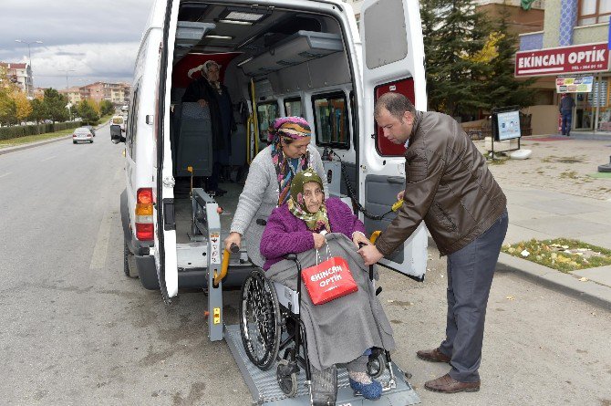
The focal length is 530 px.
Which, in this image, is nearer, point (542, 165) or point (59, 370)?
point (59, 370)

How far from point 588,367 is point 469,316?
1260 millimetres

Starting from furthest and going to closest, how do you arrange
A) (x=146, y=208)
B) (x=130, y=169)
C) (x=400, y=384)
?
(x=130, y=169), (x=146, y=208), (x=400, y=384)

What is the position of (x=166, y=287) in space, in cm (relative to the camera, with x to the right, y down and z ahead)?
(-105, 64, 395)

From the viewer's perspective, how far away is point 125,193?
6168mm

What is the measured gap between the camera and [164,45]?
150 inches

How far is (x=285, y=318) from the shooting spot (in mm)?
3689

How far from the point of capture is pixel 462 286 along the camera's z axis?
3.57m

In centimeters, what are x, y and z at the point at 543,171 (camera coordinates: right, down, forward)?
(629, -84, 1385)

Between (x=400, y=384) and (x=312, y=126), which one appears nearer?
(x=400, y=384)

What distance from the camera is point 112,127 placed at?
697cm

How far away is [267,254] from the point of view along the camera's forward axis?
359cm

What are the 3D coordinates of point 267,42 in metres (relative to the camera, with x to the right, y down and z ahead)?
(-0.54, -2.30, 7.52)

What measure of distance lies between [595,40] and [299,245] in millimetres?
21924

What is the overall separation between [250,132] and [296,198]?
610cm

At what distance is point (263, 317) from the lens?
12.5 ft

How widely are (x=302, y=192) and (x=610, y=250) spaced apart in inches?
201

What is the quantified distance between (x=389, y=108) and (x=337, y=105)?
3575 mm

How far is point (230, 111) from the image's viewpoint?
26.7ft

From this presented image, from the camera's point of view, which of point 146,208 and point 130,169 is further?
point 130,169

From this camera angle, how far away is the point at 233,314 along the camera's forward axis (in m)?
5.14

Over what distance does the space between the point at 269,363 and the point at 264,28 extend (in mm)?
4858

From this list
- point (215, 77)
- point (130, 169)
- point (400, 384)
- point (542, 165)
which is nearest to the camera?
point (400, 384)
